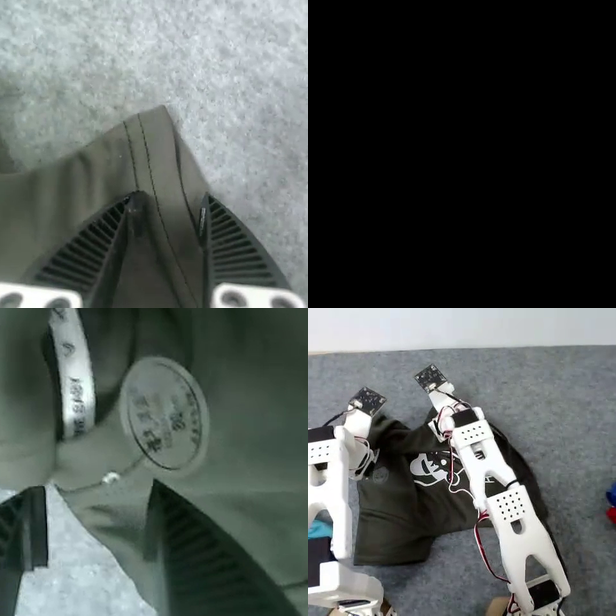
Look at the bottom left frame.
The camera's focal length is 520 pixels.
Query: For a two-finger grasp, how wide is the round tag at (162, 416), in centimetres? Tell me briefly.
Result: The real-world width of the round tag at (162, 416) is close to 3.4 centimetres.
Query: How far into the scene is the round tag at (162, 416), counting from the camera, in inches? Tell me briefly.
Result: The camera sees the round tag at (162, 416) at a depth of 6.7 inches.
